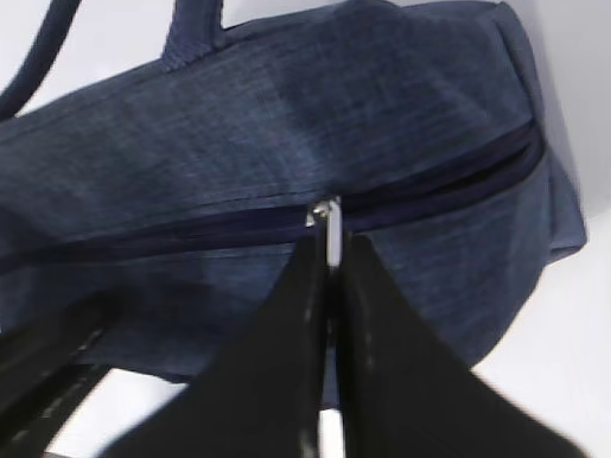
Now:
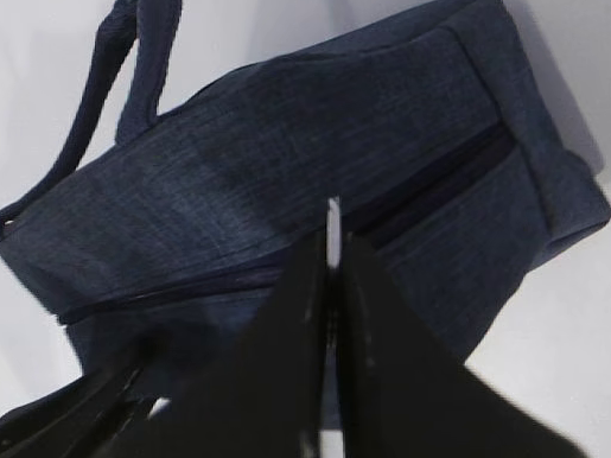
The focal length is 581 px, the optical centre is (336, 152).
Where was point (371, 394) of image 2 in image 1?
on the gripper
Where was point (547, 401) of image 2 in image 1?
hidden
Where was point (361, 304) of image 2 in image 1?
on the gripper
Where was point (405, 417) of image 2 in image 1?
on the gripper
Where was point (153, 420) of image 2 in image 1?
on the gripper
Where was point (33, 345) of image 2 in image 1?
out of view
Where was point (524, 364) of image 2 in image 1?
hidden
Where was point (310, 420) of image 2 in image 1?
on the gripper
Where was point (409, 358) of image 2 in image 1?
on the gripper
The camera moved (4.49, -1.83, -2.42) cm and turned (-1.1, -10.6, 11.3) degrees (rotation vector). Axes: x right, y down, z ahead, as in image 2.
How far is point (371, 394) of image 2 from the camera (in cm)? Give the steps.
In image 1: it moves with the camera, so can't triangulate
Depth by eye: about 6.7 cm
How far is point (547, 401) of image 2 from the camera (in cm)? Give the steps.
In image 1: hidden, so can't triangulate
Depth by eye: about 35.4 cm
